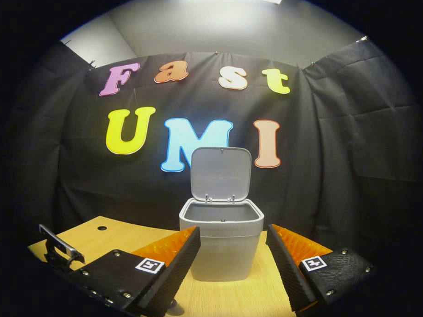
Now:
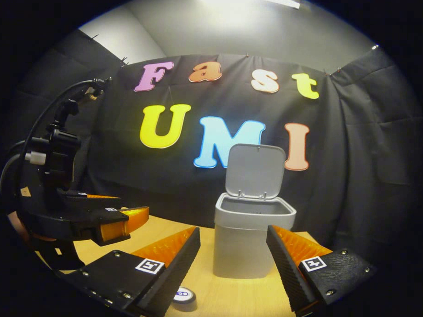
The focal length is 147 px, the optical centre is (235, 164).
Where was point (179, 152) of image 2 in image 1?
[145, 157]
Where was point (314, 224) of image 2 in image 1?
[292, 220]
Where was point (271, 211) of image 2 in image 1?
[240, 214]
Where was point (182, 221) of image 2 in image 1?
[158, 226]
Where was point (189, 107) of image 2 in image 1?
[153, 109]
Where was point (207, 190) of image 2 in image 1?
[178, 194]
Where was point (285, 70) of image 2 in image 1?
[255, 66]
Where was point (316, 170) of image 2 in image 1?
[289, 166]
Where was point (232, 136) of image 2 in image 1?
[198, 137]
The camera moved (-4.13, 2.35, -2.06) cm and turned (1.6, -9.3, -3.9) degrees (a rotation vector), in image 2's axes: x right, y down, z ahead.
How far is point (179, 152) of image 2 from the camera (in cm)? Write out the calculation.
Same point in image 1: (145, 157)
Lens distortion: too large to triangulate
Depth ≈ 72.6 cm
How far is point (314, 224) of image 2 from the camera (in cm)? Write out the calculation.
Same point in image 1: (292, 220)
Lens distortion: too large to triangulate
Depth ≈ 74.7 cm
